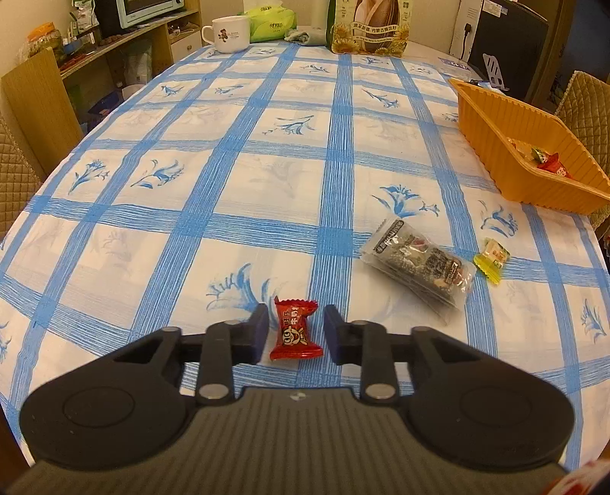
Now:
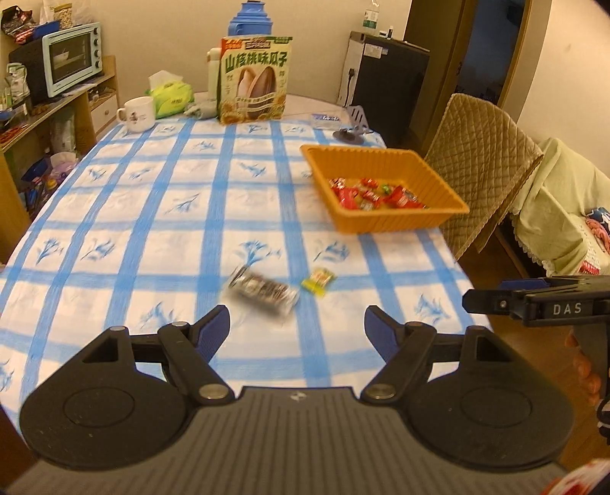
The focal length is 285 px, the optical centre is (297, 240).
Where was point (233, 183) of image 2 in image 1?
[360, 110]
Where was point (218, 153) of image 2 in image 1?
[334, 77]
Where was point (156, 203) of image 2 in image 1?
[251, 121]
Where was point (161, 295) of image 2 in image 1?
[251, 252]
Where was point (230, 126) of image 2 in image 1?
[343, 55]
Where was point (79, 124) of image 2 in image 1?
[156, 57]
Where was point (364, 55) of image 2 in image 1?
[483, 11]
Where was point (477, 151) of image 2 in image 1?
[600, 138]
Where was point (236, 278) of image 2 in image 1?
[387, 239]
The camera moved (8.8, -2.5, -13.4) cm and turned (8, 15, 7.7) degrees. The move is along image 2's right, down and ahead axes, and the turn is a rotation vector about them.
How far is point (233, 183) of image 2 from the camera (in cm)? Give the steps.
In image 1: (360, 110)
Lens distortion: too large to triangulate
Estimated depth ≈ 52.2 cm
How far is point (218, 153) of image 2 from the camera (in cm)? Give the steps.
In image 1: (334, 77)
Lens distortion: too large to triangulate
Estimated depth ≈ 60.1 cm
